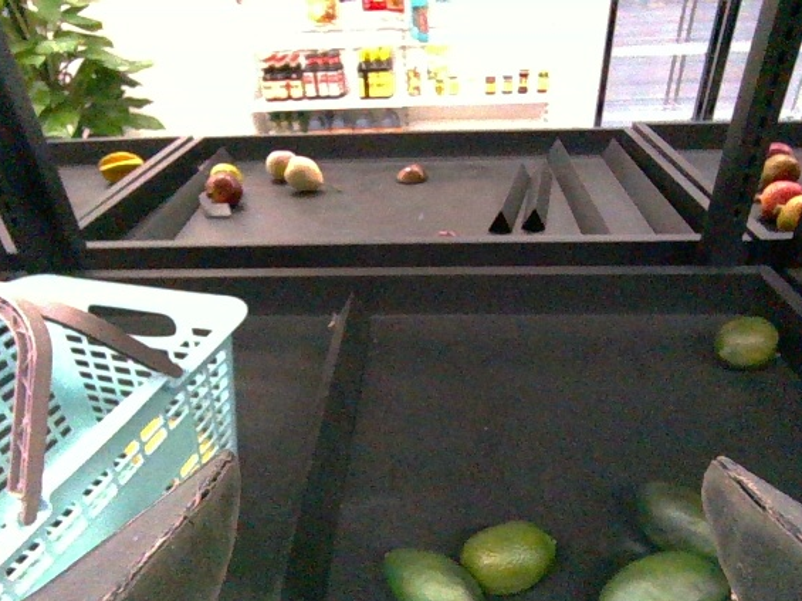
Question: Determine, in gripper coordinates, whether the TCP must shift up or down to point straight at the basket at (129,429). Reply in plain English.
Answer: In the end effector's frame, pointing straight at the basket at (129,429) requires the gripper to move down.

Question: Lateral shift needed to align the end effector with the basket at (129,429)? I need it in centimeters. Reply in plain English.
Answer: With respect to the gripper tips, the lateral displacement of the basket at (129,429) is 20.2 centimeters left.

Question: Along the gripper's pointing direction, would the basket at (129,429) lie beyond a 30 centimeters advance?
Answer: no

